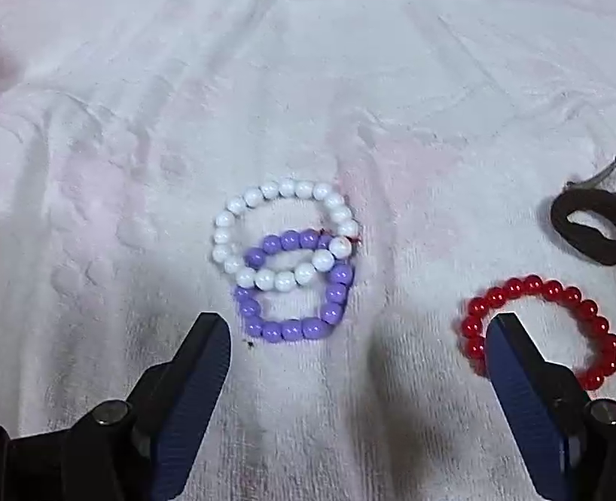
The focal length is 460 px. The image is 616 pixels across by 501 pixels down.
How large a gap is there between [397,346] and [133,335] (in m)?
0.11

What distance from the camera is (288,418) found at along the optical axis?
0.529 feet

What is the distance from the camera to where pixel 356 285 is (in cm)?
19.0

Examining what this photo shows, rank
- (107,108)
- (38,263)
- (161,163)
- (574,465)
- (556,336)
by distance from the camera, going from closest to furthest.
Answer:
(574,465) → (556,336) → (38,263) → (161,163) → (107,108)

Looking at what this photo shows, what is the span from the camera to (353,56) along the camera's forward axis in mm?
315

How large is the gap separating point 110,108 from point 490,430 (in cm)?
30.1

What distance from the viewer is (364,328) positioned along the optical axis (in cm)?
17.8

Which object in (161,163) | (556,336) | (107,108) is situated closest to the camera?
(556,336)

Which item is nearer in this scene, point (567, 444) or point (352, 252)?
point (567, 444)

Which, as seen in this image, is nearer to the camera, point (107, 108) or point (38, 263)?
point (38, 263)

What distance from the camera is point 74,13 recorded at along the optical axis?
395mm

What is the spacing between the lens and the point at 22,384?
167 millimetres

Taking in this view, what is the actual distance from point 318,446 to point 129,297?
105 mm

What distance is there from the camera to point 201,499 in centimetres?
14.3

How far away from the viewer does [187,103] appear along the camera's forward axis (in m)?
0.29

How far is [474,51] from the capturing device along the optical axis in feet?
1.02

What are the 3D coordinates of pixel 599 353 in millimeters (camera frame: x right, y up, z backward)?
(115, -45, -156)

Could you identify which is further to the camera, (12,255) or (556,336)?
(12,255)

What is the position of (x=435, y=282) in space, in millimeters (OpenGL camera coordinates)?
(53, -14, -187)

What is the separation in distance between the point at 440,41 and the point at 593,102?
130 mm

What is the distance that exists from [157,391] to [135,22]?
41.3cm

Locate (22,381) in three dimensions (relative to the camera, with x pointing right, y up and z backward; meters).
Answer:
(-0.125, -0.060, -0.168)

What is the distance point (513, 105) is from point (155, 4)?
345 mm
